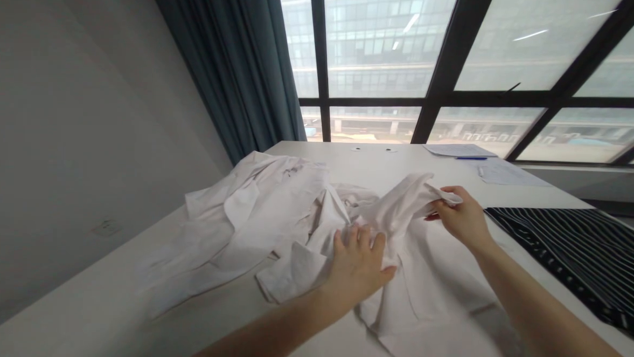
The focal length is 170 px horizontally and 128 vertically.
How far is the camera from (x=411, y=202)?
271 millimetres

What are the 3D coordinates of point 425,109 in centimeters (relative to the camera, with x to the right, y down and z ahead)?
(81.4, -67.9, 117.6)

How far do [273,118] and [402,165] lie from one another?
42.14 inches

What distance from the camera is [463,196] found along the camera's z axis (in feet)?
0.79

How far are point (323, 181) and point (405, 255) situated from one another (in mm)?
309

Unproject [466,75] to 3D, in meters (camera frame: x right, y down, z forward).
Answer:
(0.977, -0.897, 1.004)

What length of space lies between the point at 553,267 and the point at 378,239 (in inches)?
13.65

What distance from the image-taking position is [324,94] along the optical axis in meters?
1.24

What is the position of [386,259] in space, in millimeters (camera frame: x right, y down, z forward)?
(125, 192, 284)

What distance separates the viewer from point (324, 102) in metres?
1.30

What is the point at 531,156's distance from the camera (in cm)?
132.9

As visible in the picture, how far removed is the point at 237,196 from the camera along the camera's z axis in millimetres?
432

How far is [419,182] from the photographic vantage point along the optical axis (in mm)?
261

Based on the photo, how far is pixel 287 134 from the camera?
1.34m

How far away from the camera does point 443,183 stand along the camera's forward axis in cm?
55.4
